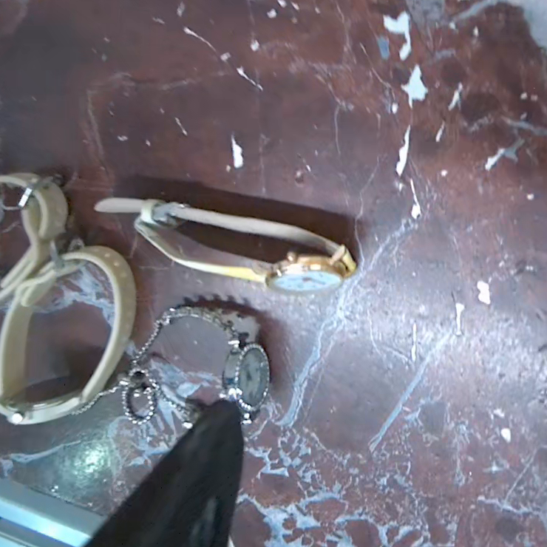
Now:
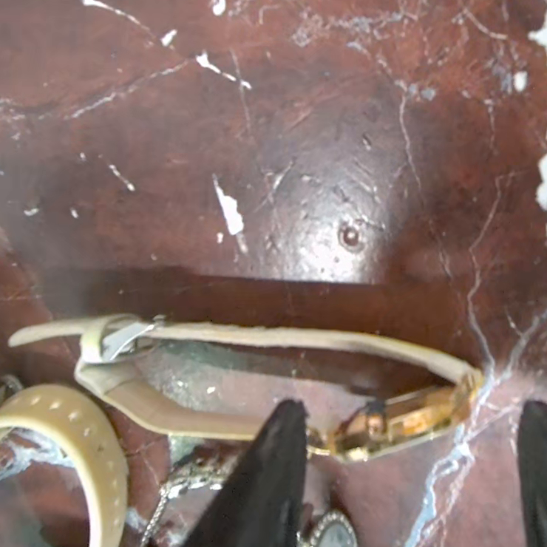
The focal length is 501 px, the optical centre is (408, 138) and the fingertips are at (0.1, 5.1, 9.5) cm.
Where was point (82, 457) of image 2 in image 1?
[117, 287]
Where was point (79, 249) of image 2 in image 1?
[145, 164]
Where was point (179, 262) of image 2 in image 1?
[202, 179]
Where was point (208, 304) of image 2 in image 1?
[213, 204]
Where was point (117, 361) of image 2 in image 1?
[158, 224]
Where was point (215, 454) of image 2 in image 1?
[196, 305]
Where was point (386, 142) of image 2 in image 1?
[326, 128]
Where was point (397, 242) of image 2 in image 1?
[323, 183]
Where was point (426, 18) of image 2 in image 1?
[354, 70]
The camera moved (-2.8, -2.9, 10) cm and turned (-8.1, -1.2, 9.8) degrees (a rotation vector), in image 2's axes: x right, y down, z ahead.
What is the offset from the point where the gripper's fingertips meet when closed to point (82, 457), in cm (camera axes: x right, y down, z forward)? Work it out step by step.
Match in image 1: (117, 287)
Lens distortion: small
Without the rotation = (117, 287) rotated by (8.1, 1.2, -9.8) degrees = (163, 255)
Disparity in y = 255 - 457 = -202 px
Pixels from centre = 255 - 138 = 117 px
Depth = (focal length * move down - pixels from centre * move ahead) / disparity = (501 * (-2.9) - 117 * 10) / (-202) = (-1452.9 - 1170) / (-202) = -2622.9 / (-202) = 13.0 cm
Right of the camera ~ -8.5 cm
Down from the camera ~ 7.7 cm
From the fingertips = (right, down, depth) - fingertips = (-8.5, 7.7, 13.0) - (0.1, 5.1, 9.5) = (-8.6, 2.6, 3.5) cm
Between the fingers? no
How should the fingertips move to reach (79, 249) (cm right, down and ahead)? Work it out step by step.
Match in image 1: (145, 164)
Lens distortion: small
Without the rotation = (145, 164) rotated by (8.1, 1.2, -9.8) degrees = (161, 136)
Disparity in y = 136 - 249 = -113 px
Pixels from centre = 136 - 138 = -2 px
Depth = (focal length * move down - pixels from centre * move ahead) / disparity = (501 * (-2.9) - (-2) * 10) / (-113) = (-1452.9 - (-20)) / (-113) = -1432.9 / (-113) = 12.7 cm
Right of the camera ~ -8.3 cm
Down from the camera ~ 2.6 cm
From the fingertips = (right, down, depth) - fingertips = (-8.3, 2.6, 12.7) - (0.1, 5.1, 9.5) = (-8.4, -2.5, 3.2) cm
Between the fingers? no
